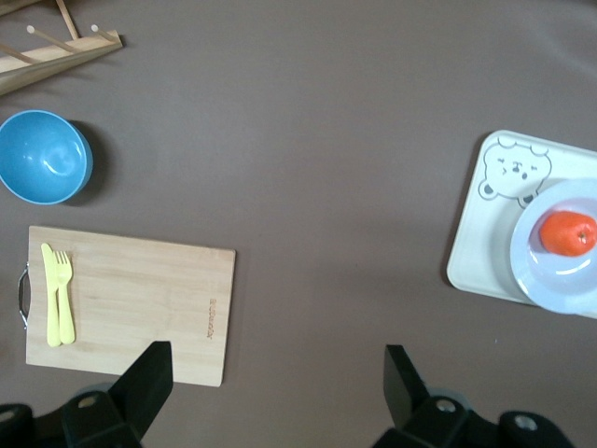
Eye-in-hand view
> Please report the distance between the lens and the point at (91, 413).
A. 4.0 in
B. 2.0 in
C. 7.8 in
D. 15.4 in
A.
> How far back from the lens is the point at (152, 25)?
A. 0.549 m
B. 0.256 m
A.
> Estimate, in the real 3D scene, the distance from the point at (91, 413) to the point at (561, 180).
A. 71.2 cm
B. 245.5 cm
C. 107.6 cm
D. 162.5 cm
A.
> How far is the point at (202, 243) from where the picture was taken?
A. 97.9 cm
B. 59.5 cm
B.
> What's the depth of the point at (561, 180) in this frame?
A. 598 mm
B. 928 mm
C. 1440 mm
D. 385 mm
A.
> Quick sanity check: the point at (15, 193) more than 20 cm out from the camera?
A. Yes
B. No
A.
